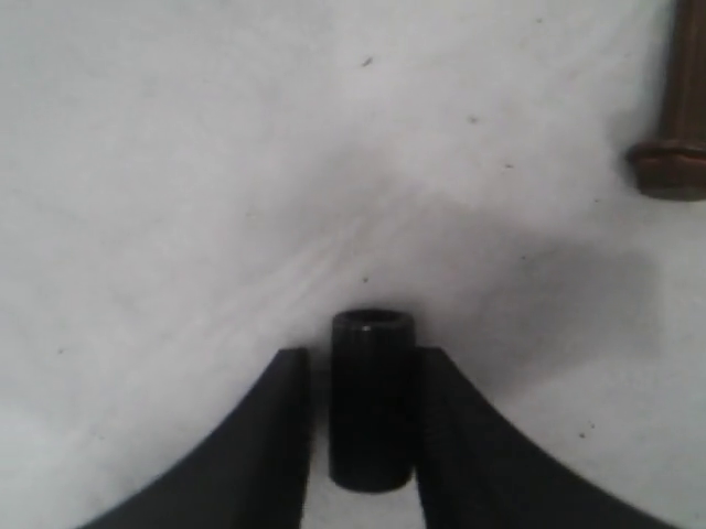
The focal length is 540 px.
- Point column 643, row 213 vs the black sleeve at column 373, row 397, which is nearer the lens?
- the black sleeve at column 373, row 397
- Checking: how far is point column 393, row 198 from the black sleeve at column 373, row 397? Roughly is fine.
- 4 centimeters
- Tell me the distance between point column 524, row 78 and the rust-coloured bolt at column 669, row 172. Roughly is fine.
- 4 centimeters
